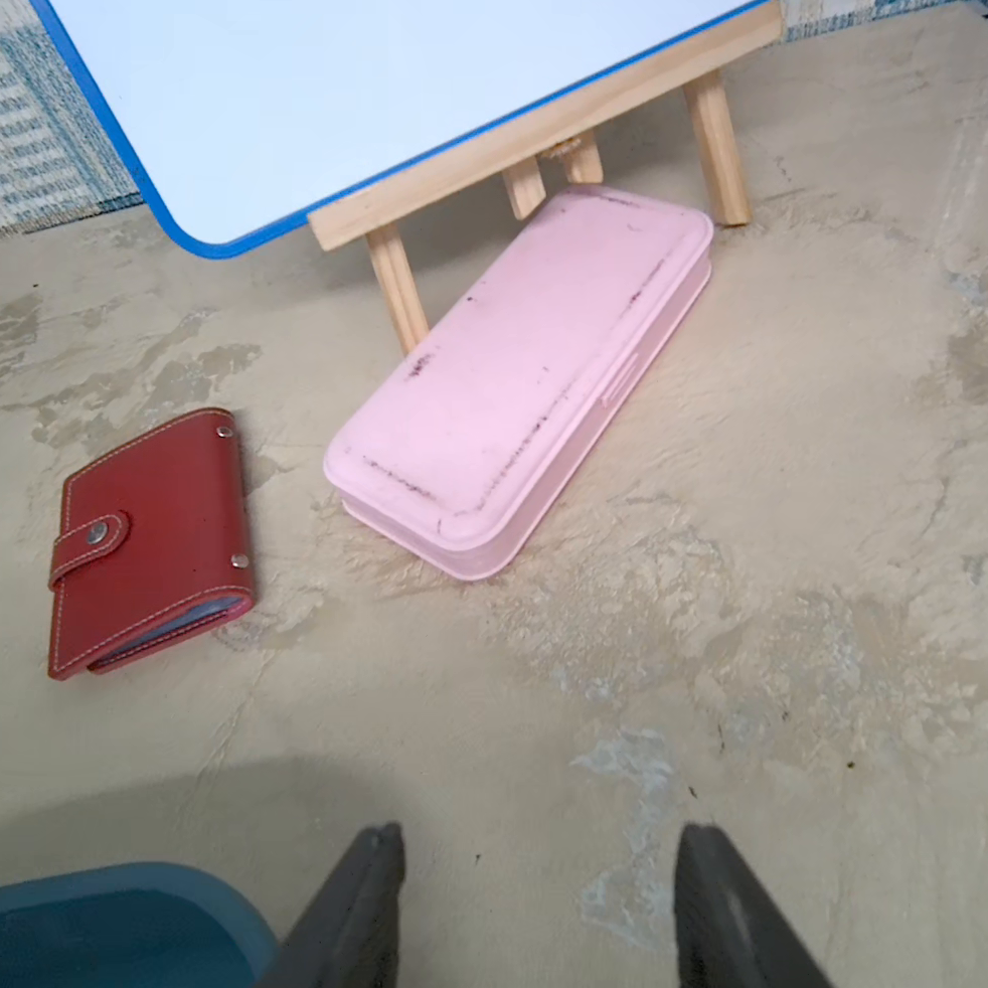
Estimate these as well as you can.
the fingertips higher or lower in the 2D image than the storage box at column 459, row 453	lower
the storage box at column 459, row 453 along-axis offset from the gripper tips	180 millimetres
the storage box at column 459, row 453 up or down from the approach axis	down
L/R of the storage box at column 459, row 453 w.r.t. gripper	left
